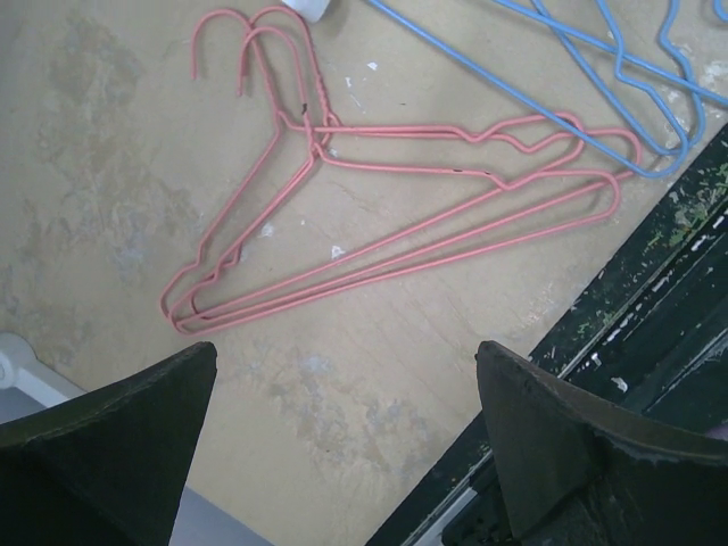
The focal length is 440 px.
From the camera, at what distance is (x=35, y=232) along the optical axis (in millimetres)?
446

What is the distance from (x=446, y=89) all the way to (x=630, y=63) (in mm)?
124

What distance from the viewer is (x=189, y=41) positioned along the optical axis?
1.172 feet

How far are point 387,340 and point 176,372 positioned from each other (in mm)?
289

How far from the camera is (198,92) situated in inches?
14.48

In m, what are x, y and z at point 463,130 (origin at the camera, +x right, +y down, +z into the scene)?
(0.070, -0.110, 0.331)

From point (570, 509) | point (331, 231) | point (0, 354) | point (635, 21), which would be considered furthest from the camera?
point (0, 354)

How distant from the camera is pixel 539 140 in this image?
0.32m

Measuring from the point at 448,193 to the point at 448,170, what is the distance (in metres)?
0.02

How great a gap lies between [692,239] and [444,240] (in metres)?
0.18

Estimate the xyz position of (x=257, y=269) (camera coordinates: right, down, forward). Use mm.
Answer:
(-102, -7, 403)

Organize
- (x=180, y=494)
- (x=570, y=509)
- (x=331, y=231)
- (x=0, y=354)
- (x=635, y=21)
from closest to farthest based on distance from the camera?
(x=570, y=509)
(x=180, y=494)
(x=635, y=21)
(x=331, y=231)
(x=0, y=354)

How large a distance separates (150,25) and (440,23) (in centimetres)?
23.7

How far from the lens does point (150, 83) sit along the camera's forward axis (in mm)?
374

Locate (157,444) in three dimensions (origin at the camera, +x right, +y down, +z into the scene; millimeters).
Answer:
(-51, 40, 106)

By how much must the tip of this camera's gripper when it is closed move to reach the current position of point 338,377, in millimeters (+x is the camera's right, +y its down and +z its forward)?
(-21, 70, 269)

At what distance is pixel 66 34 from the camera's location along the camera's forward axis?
1.241 feet

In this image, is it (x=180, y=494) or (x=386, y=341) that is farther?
(x=386, y=341)

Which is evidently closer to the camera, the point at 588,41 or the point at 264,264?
the point at 588,41

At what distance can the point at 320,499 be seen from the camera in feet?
1.53

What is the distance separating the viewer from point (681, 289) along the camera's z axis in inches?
12.92

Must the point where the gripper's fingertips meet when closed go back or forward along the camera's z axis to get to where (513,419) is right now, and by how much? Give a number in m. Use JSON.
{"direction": "back", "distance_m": 0.036}

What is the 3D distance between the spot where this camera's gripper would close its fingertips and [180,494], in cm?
6.3

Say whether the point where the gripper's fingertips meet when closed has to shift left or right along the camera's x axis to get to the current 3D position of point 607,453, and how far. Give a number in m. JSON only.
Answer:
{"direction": "right", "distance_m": 0.046}

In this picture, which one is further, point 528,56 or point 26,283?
point 26,283

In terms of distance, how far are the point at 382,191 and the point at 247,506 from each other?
383 mm

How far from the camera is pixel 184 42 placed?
35.8 cm
